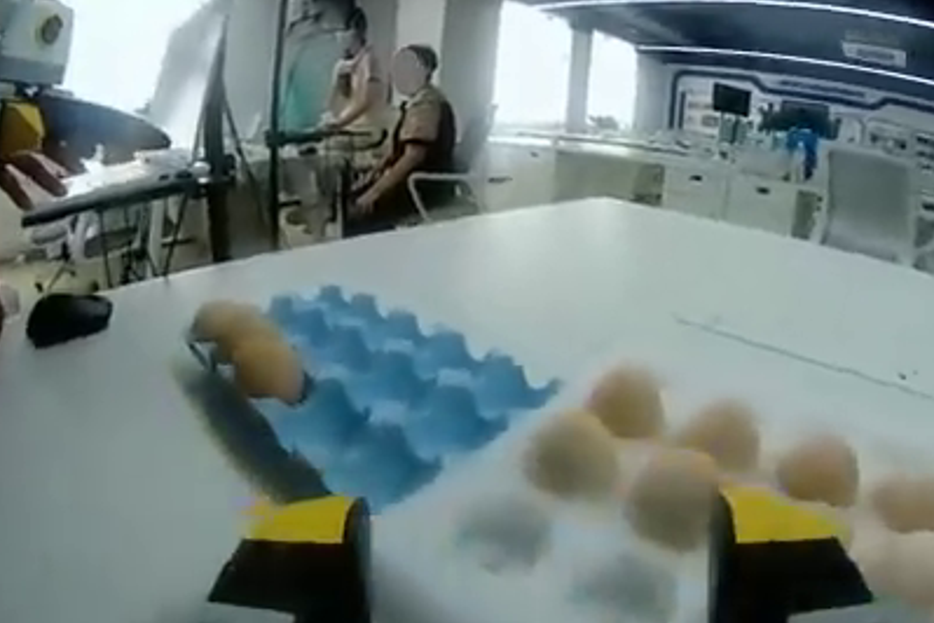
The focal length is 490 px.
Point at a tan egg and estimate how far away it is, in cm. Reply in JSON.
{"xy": [574, 453], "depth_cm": 19.6}
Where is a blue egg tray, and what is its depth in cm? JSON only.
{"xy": [399, 404], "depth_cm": 23.4}
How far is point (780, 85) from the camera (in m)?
5.867
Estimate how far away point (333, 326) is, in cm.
31.6
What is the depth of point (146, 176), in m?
0.450
